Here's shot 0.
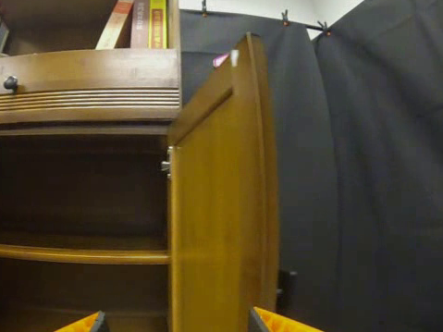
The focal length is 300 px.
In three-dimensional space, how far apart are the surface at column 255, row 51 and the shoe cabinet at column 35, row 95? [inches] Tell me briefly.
I get 15.6 in.

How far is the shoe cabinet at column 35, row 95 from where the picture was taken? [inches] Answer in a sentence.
The shoe cabinet at column 35, row 95 sits about 16.2 in away.

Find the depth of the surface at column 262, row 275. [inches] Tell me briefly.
Its depth is about 6.8 in.

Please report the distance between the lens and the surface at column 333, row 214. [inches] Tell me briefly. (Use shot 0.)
41.9 in or so.

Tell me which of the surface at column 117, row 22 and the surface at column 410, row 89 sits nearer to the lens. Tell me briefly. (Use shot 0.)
The surface at column 117, row 22 is closer.

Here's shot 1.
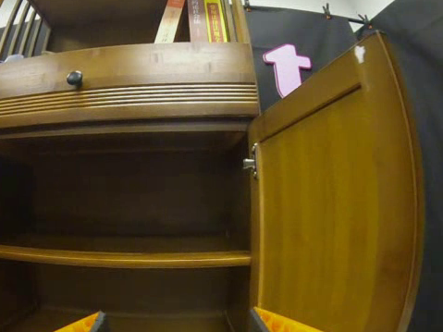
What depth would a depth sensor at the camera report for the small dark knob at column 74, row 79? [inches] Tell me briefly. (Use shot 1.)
Roughly 16.1 in from the viewpoint.

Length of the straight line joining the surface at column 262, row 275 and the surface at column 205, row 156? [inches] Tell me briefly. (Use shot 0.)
About 6.1 in.

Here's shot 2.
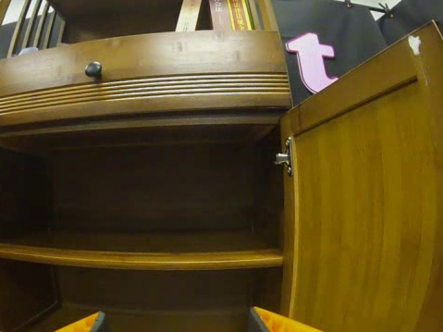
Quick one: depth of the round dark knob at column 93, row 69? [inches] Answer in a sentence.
The camera is 15.4 in from the round dark knob at column 93, row 69.

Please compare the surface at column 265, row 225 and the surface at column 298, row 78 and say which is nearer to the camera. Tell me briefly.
The surface at column 265, row 225 is in front.

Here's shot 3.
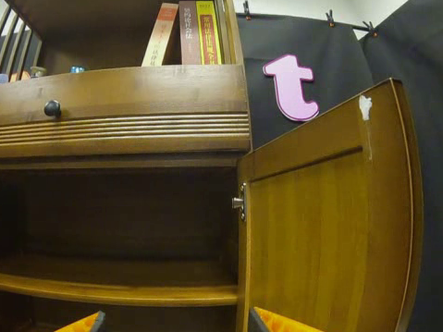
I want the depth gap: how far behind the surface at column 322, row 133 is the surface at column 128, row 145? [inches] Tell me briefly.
By about 7.3 in.

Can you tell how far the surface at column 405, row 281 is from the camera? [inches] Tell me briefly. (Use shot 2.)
6.7 in from the camera.

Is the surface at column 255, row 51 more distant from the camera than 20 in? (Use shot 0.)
no

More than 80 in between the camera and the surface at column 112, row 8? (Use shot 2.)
no

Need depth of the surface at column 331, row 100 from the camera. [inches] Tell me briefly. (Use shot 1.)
Roughly 9.6 in.

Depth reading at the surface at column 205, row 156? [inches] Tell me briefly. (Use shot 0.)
I'd estimate 11.6 in.

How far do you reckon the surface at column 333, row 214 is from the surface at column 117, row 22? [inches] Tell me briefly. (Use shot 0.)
Approximately 40.1 in.

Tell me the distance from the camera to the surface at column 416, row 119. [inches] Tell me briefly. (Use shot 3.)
35.7 in or so.

